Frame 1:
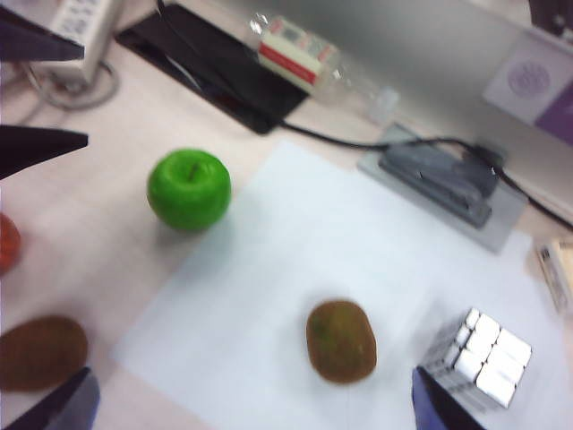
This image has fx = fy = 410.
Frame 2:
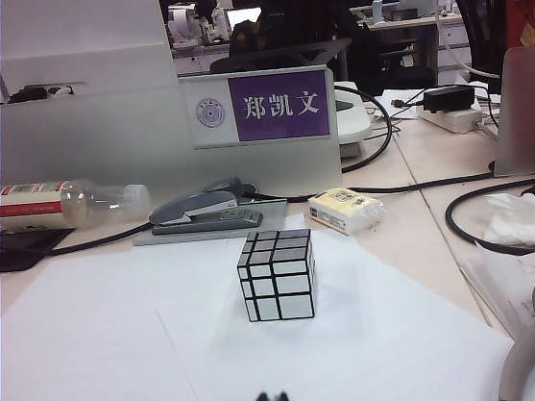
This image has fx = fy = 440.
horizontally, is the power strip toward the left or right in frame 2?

right

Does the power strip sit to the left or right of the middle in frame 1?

left

